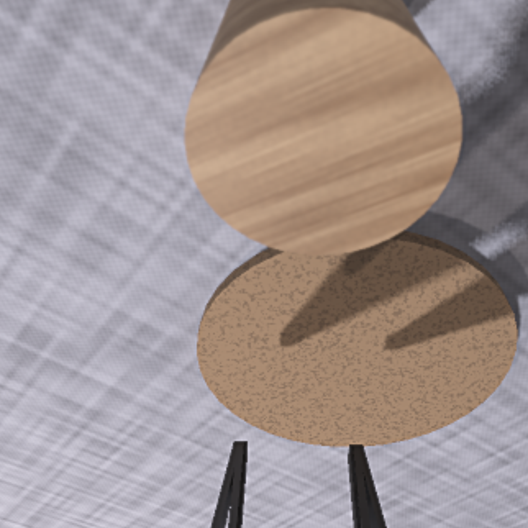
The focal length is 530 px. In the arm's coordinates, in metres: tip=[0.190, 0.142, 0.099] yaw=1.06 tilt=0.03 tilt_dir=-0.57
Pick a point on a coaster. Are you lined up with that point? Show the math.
Coaster: at (356, 341)
Going straight down, the gripper lands at: (297, 363)
Offset right in the picture ≈ 0.015 m
Offset up in the picture ≈ 0.011 m
Picture right, in the arm's axes = (cos(yaw), sin(yaw)) = (cos(1.06), sin(1.06)) = (0.489, 0.872)
Picture up, in the arm's axes = (-sin(yaw), cos(yaw)) = (-0.872, 0.489)
Move = offset right · picture right + offset up · picture up = 0.015 · (0.489, 0.872) + 0.011 · (-0.872, 0.489) = (-0.002, 0.018) m
New position = tip + move = (0.190, 0.142) + (-0.002, 0.018) = (0.188, 0.160) m
Distance to move = √((-0.002)² + 0.018²) = 0.018 m
Lined up (within 0.02 m)? 0.018 < 0.02, so yes
